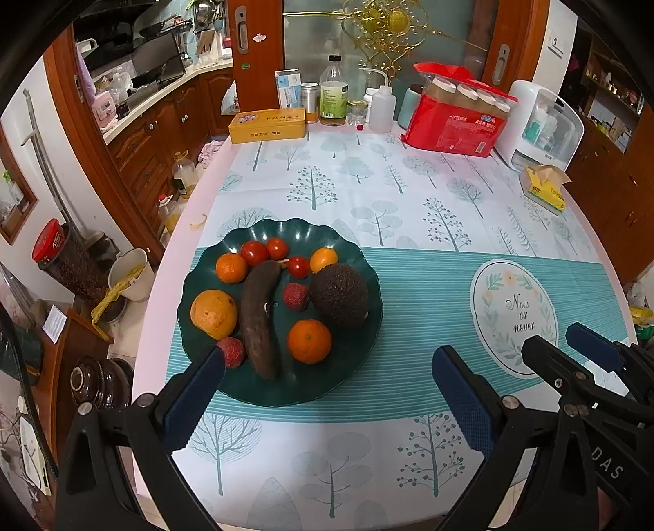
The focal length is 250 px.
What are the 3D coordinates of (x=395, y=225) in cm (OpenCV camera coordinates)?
(10.9, -8.1, 37.8)

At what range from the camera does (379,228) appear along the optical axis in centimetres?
37.4

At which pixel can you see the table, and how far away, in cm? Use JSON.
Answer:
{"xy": [408, 196], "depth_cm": 42.2}

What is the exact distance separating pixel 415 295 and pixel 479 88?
1.743 feet

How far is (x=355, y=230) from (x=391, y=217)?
6.9cm

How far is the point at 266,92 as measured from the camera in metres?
0.551

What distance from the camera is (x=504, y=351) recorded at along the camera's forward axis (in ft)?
0.886

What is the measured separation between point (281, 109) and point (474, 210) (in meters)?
0.513

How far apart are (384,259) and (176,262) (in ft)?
1.000

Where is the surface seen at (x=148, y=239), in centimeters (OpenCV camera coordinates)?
(-91.3, -19.5, 105.3)

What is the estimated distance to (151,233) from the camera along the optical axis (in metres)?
1.069

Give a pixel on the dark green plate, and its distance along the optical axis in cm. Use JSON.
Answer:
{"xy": [310, 382], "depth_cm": 23.6}

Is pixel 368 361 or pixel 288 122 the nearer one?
pixel 368 361

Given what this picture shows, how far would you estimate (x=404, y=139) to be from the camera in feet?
1.773

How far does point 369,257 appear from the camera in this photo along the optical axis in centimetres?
34.3

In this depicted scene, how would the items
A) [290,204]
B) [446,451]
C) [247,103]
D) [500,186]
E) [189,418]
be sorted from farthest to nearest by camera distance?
1. [247,103]
2. [500,186]
3. [290,204]
4. [446,451]
5. [189,418]

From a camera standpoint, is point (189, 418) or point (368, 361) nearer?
point (189, 418)

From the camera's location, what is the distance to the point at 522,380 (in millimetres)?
245

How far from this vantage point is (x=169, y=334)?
10.67 inches
